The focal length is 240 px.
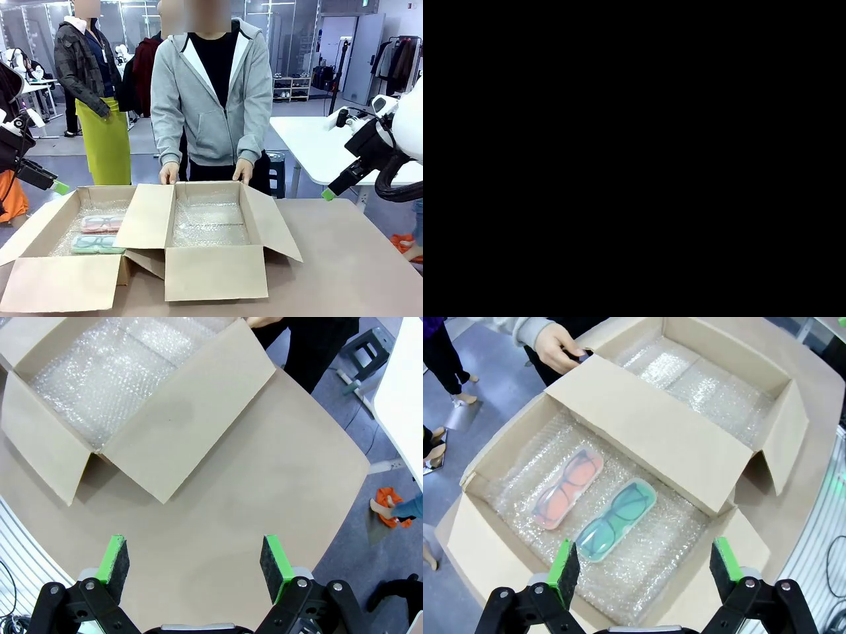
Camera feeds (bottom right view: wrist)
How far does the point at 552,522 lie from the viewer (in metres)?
0.41

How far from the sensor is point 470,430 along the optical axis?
1516mm

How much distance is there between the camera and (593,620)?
0.973 ft

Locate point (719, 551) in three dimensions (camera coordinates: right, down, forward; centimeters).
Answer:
(4.6, 3.9, 12.1)

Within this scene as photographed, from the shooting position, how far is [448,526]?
39.9 centimetres

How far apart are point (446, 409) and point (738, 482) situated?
7.429ft

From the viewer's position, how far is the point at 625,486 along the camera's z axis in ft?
1.35

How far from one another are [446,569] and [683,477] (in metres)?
1.69

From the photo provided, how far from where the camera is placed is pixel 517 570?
29.1cm

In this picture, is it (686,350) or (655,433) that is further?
(686,350)

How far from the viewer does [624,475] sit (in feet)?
1.45

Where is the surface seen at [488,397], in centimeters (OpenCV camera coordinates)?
(-118.0, -66.0, 161.8)

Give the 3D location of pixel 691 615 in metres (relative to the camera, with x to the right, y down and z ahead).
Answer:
(0.073, 0.175, 0.269)

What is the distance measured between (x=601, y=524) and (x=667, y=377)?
0.35 metres

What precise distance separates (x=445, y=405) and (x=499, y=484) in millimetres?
1975

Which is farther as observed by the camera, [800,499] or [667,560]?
[800,499]

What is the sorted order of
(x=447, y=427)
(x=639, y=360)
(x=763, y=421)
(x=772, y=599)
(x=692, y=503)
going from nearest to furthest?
(x=772, y=599), (x=692, y=503), (x=763, y=421), (x=639, y=360), (x=447, y=427)

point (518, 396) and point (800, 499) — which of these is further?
point (518, 396)

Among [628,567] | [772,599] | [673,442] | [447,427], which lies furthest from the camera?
[447,427]

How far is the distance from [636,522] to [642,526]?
32mm

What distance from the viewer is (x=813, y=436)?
483 mm

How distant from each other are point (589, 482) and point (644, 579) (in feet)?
0.65

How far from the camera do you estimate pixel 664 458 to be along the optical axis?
1.113 feet
